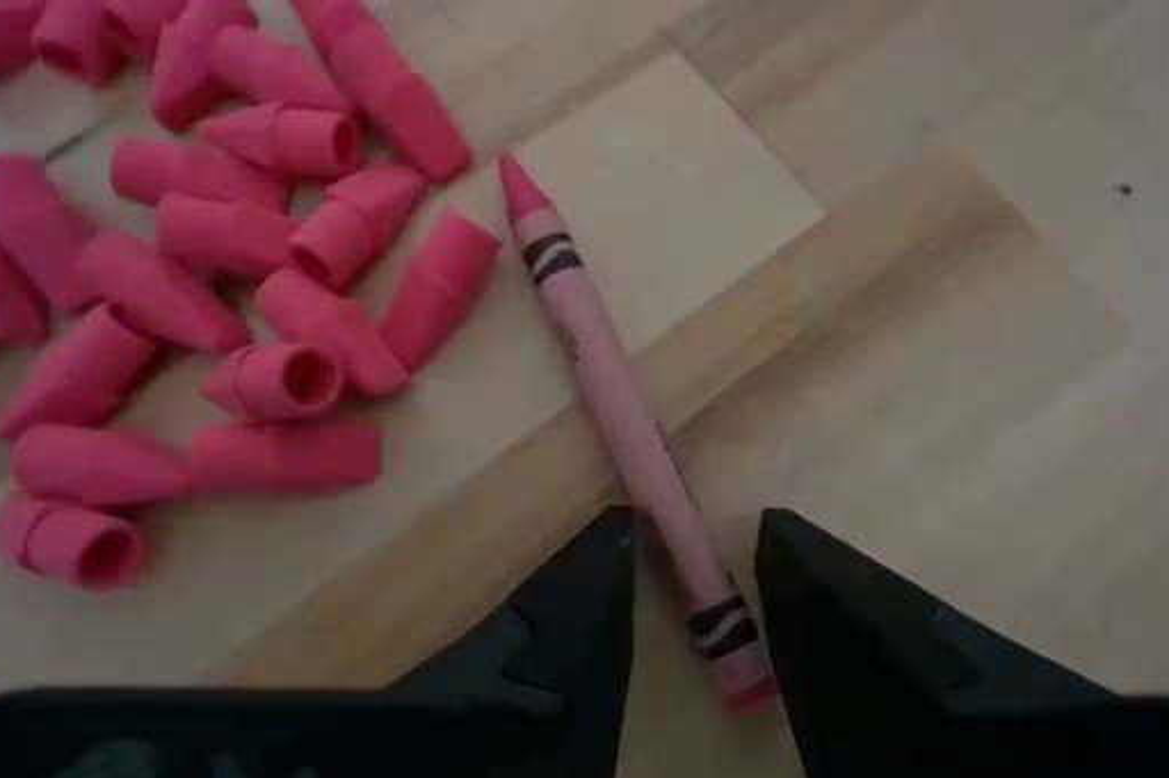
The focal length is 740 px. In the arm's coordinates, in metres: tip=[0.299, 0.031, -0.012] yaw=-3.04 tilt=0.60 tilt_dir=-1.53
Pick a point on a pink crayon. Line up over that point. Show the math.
Pink crayon: pixel (619, 420)
Spot straight below the gripper: (703, 545)
Offset right in the picture ≈ -0.012 m
Offset up in the picture ≈ 0.017 m
Picture right, in the arm's axes = (cos(yaw), sin(yaw)) = (cos(-3.04), sin(-3.04)) = (-0.995, -0.101)
Picture up, in the arm's axes = (-sin(yaw), cos(yaw)) = (0.101, -0.995)
Move = offset right × picture right + offset up × picture up = -0.012 × (-0.995, -0.101) + 0.017 × (0.101, -0.995) = (0.014, -0.016) m
New position = tip + move = (0.299, 0.031) + (0.014, -0.016) = (0.313, 0.015) m
Length of the move = √(0.014² + (-0.016)²) = 0.021 m
Lined up before the move (within 0.02 m)? 0.021 ≥ 0.02, so no
